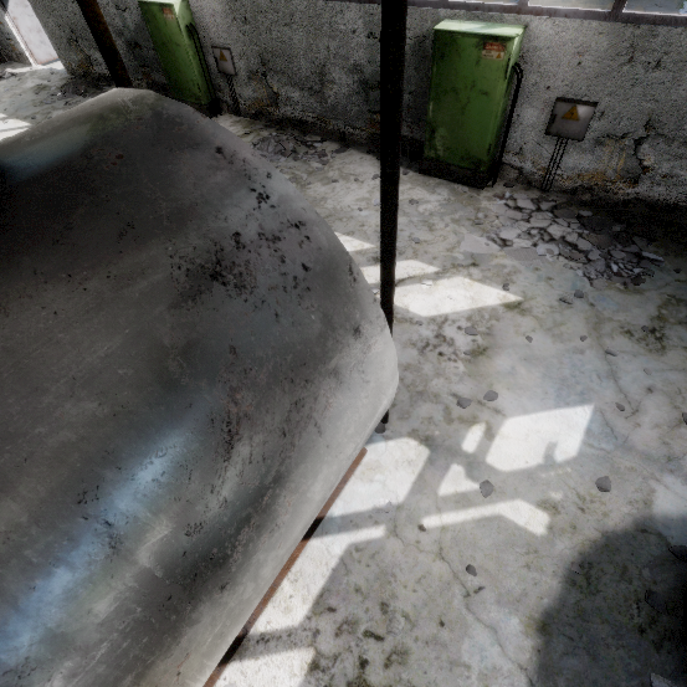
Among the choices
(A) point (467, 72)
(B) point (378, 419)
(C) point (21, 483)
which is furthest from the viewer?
(A) point (467, 72)

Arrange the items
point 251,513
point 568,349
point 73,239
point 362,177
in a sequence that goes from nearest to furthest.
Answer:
point 73,239 < point 251,513 < point 568,349 < point 362,177

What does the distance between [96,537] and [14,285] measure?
3.60 ft

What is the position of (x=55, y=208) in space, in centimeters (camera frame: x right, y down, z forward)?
(-136, -63, 185)

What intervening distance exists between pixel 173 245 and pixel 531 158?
7761mm

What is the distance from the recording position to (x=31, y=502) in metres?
1.46

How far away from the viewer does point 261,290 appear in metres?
2.10

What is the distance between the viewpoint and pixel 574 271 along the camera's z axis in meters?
6.47

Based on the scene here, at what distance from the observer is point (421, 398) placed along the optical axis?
5.25 meters

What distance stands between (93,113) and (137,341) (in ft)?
5.07

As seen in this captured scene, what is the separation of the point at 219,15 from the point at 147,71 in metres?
4.03

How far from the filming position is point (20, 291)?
5.38ft

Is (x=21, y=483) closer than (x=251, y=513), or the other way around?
(x=21, y=483)

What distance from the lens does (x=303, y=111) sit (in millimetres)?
9743

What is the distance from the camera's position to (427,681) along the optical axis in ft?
11.4

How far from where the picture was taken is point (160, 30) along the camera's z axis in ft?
32.5

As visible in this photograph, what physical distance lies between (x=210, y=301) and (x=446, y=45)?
7.10 meters

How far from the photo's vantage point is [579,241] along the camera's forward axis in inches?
268

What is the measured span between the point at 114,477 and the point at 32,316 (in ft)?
2.46

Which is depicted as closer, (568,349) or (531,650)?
(531,650)

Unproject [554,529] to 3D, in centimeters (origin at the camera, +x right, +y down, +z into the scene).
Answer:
(221, 196, 418)

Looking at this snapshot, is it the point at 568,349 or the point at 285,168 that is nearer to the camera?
the point at 568,349

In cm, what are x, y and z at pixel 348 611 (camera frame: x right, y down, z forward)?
(5, 263, 384)
